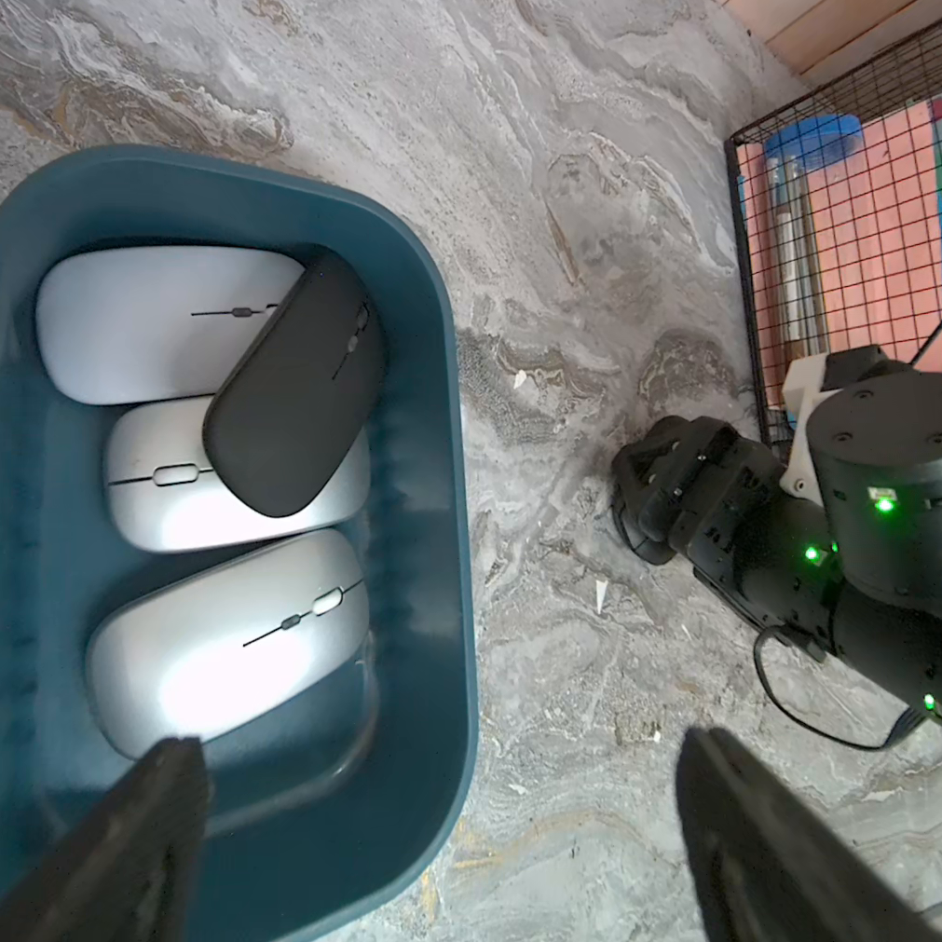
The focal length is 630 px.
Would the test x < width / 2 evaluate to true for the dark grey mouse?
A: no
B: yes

B

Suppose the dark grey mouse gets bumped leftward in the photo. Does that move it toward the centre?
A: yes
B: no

B

